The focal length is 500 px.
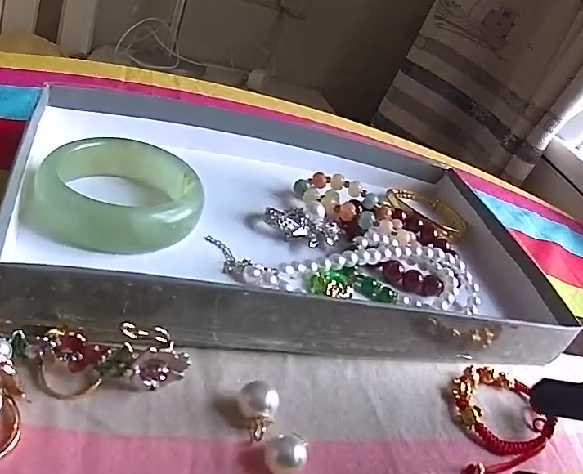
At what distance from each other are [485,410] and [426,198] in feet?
0.64

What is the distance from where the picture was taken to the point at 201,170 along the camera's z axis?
286mm

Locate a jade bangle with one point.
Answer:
(118, 196)

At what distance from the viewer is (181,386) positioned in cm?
16.0

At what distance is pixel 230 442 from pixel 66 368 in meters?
0.06

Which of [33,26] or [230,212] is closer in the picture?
[230,212]

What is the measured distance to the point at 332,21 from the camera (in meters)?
1.08

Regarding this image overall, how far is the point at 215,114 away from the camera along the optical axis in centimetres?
30.5

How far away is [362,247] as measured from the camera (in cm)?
25.9

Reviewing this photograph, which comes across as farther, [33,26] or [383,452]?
[33,26]

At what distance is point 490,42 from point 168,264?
0.82 m

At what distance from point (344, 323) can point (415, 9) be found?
110.1 cm

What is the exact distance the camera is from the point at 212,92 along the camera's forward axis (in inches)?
16.72

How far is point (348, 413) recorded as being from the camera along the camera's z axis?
17.8 cm

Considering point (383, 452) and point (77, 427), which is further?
point (383, 452)

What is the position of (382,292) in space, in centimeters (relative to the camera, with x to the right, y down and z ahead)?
(4.4, 2.6, 24.1)

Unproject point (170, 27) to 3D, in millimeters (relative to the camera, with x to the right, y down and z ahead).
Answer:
(-226, -440, 955)

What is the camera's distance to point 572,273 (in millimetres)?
425

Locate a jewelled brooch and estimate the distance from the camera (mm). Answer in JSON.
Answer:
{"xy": [110, 364], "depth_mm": 142}
